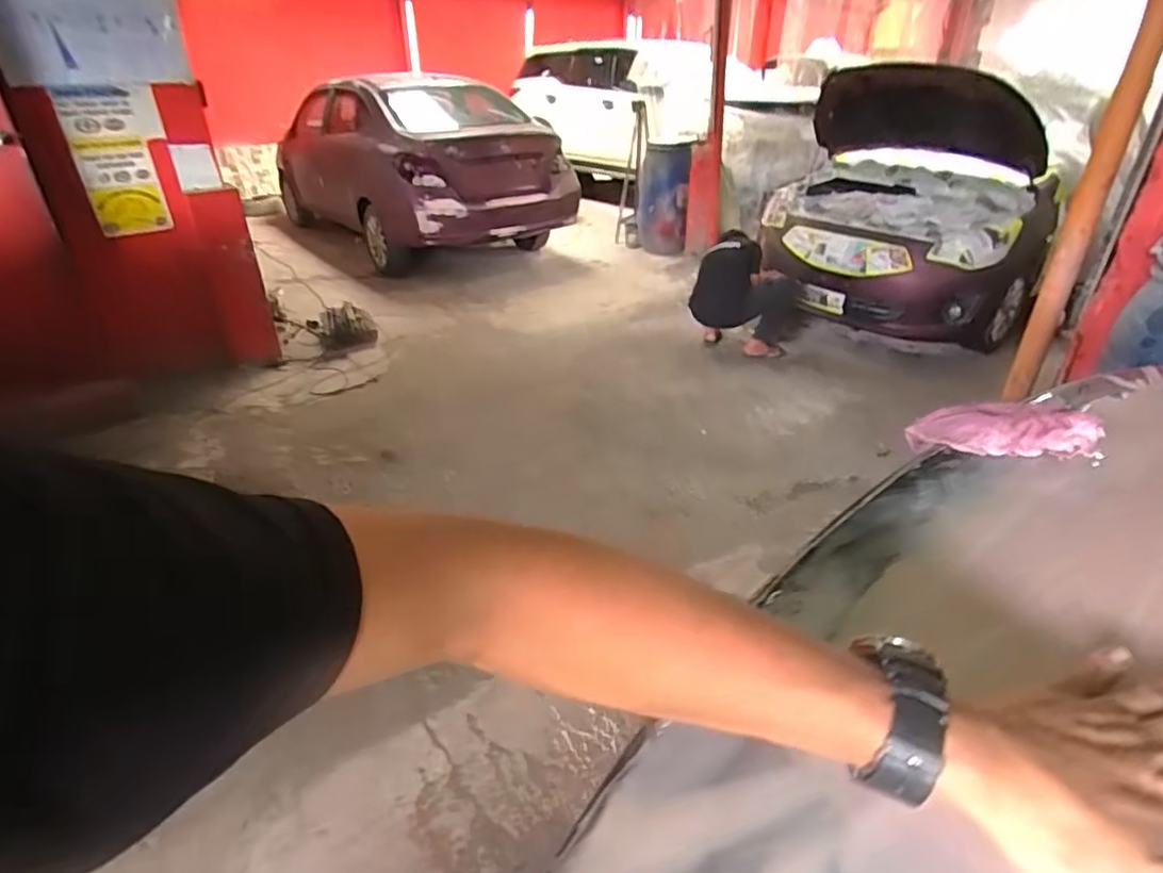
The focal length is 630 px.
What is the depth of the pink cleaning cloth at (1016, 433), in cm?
54.3
